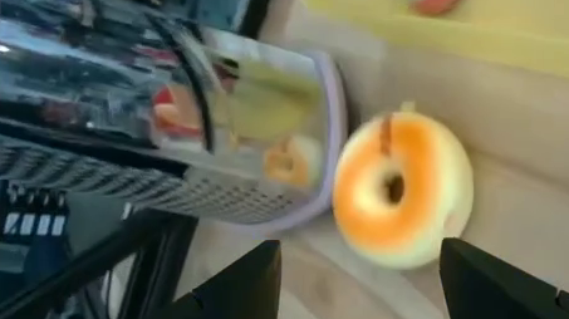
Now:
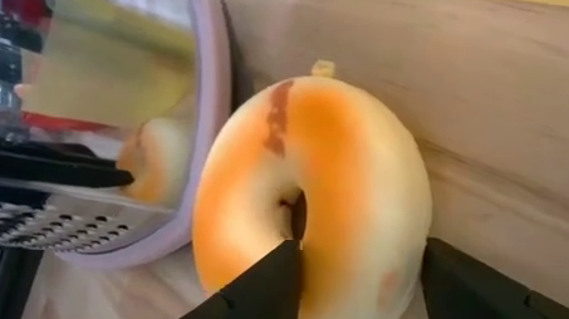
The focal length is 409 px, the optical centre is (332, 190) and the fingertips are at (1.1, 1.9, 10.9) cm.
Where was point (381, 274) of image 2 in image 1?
[450, 216]
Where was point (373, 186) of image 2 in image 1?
[443, 171]
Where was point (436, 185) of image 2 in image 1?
[476, 170]
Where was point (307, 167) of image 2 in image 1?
[404, 162]
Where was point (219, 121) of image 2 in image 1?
[342, 136]
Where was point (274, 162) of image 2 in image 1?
[384, 161]
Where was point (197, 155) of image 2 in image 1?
[331, 157]
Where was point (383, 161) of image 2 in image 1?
[448, 158]
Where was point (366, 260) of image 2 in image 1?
[441, 209]
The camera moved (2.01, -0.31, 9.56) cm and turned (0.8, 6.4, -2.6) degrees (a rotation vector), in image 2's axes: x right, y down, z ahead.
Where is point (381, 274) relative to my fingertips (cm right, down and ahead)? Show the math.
In image 1: (450, 216)
Lens distortion: small
Corrected for the turn = (450, 216) rotated by (-0.8, -6.4, 2.6) degrees = (401, 225)
Shift in y = 225 - 274 = -49 px
Pixels from centre = 225 - 190 = 35 px
Depth = (focal length * move down - pixels from centre * move ahead) / shift = (409 * (-0.31) - 35 * 9.56) / (-49) = (-126.79 - 334.6) / (-49) = -461.39 / (-49) = 9.4 cm
Right of the camera = (x - centre x) * depth / focal length = (381 - 332) * 9.4 / 409 = 1.1 cm
Down from the camera = (y - centre y) * depth / focal length = (274 - 190) * 9.4 / 409 = 1.9 cm
From the fingertips = (right, down, depth) - fingertips = (1.1, 1.9, 9.4) - (1.1, 1.9, 10.9) = (0.0, 0.0, -1.5) cm
Between the fingers? yes
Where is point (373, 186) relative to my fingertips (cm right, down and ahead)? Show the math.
In image 1: (443, 171)
Lens distortion: small
Corrected for the turn = (443, 171) rotated by (-0.8, -6.4, 2.6) degrees = (396, 181)
Shift in x = 396 - 373 = 23 px
Pixels from centre = 396 - 332 = 64 px
Depth = (focal length * move right - pixels from centre * move ahead) / shift = (409 * 2.01 - 64 * 9.56) / 23 = (822.09 - 611.84) / 23 = 210.25 / 23 = 9.1 cm
Right of the camera = (x - centre x) * depth / focal length = (373 - 332) * 9.1 / 409 = 0.9 cm
Down from the camera = (y - centre y) * depth / focal length = (186 - 190) * 9.1 / 409 = -0.1 cm
From the fingertips = (right, down, depth) - fingertips = (0.9, -0.1, 9.1) - (1.1, 1.9, 10.9) = (-0.2, -2.0, -1.8) cm
Between the fingers? no
